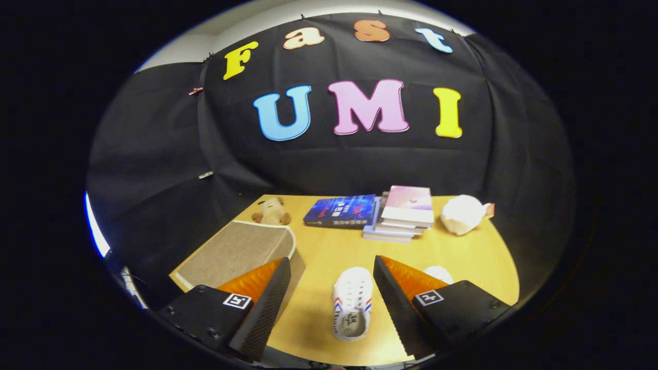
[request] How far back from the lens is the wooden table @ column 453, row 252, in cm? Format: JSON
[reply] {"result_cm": 39.1}
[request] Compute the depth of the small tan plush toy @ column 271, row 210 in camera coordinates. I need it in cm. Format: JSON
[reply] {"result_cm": 68.9}
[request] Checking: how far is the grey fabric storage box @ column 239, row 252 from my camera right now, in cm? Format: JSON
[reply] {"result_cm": 30.1}
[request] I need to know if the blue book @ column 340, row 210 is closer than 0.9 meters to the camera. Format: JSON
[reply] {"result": true}
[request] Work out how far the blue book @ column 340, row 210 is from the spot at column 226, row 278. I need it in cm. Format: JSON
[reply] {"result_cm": 48.5}
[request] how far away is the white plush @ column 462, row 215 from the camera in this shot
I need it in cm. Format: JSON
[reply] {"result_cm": 42.4}
